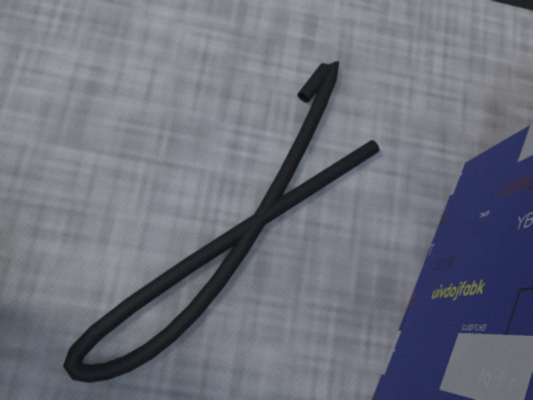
- the spot at pixel <415, 374> camera range: 17 cm
- depth of the spot at pixel <401, 377>: 18 cm
- Euclidean distance the spot at pixel <401, 377> to the spot at pixel <286, 134>: 11 cm
- the spot at pixel <410, 338> camera distance: 19 cm
- 3D dist the spot at pixel <410, 338> to the spot at pixel <415, 374>: 2 cm
